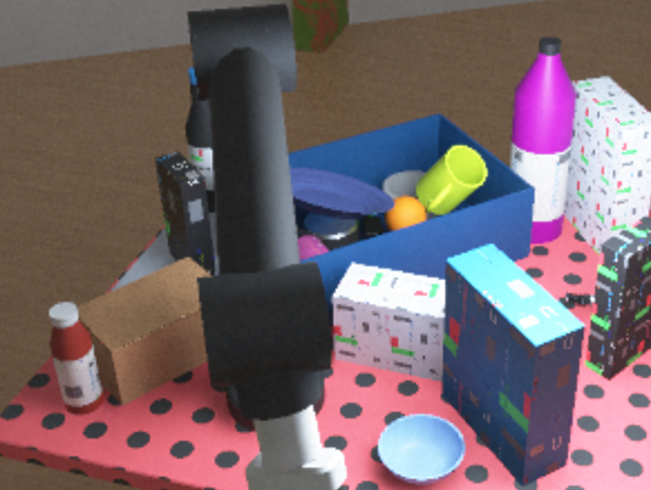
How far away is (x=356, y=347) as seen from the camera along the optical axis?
1.263 metres

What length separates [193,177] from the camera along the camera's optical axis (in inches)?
53.25

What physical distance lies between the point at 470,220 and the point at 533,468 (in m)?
0.387

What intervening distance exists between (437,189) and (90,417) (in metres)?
0.568

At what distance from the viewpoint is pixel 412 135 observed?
1567mm

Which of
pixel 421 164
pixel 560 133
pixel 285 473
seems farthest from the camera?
pixel 421 164

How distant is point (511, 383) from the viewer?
1.052 m

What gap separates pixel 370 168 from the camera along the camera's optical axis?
5.133 feet

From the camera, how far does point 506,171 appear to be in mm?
1430

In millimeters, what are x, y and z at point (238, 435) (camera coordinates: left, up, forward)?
(101, -223, 1190)

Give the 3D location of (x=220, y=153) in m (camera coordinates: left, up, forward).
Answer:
(0.095, 0.084, 0.912)

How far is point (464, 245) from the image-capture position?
1.375 meters

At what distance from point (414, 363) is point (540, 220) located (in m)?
0.347

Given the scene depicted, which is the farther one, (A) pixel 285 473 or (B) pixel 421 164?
(B) pixel 421 164

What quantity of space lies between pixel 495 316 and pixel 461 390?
16.1 cm

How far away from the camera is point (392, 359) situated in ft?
4.106

